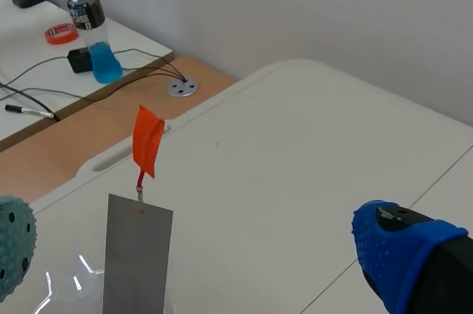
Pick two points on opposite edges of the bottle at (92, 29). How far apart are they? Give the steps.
True size ≈ 6.0 cm
Endpoints: (81, 34), (106, 25)
Size in the image = sqrt((106 - 81)^2 + (34 - 25)^2) = 27 px
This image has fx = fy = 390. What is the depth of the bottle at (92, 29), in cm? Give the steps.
Distance = focal length * true size / size in the image = 390 * 6.0 / 27 = 86.7 cm
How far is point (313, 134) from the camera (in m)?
0.435
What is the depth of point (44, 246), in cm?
36.6
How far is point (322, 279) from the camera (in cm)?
32.1
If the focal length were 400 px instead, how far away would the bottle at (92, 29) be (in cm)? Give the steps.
Distance = focal length * true size / size in the image = 400 * 6.0 / 27 = 88.9 cm
